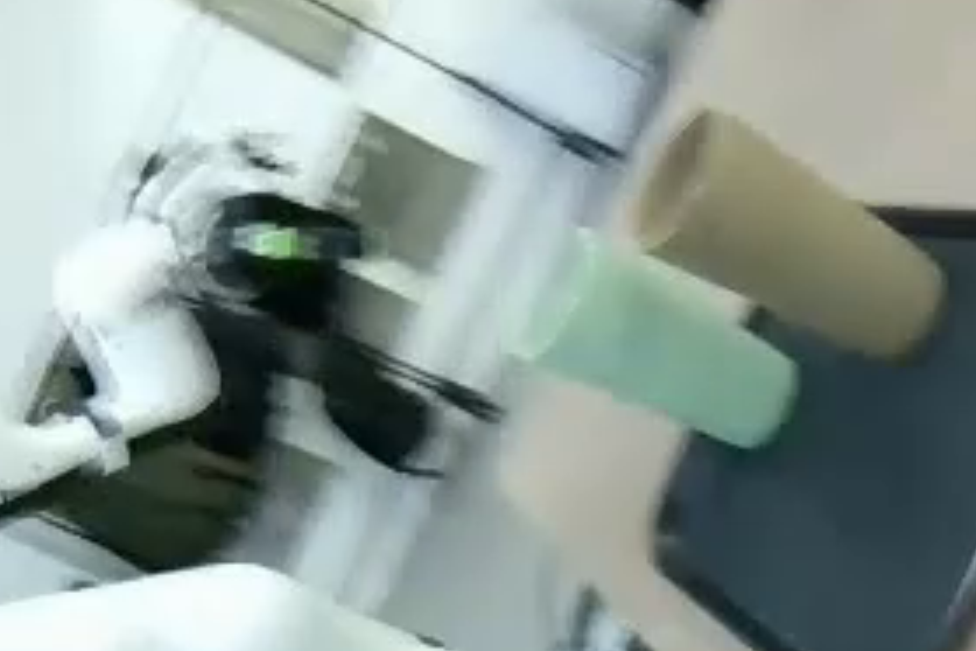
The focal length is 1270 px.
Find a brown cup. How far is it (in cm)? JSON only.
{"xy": [732, 208], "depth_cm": 60.7}
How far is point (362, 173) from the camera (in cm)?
433.6
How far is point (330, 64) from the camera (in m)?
4.256
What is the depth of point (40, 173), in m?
4.047
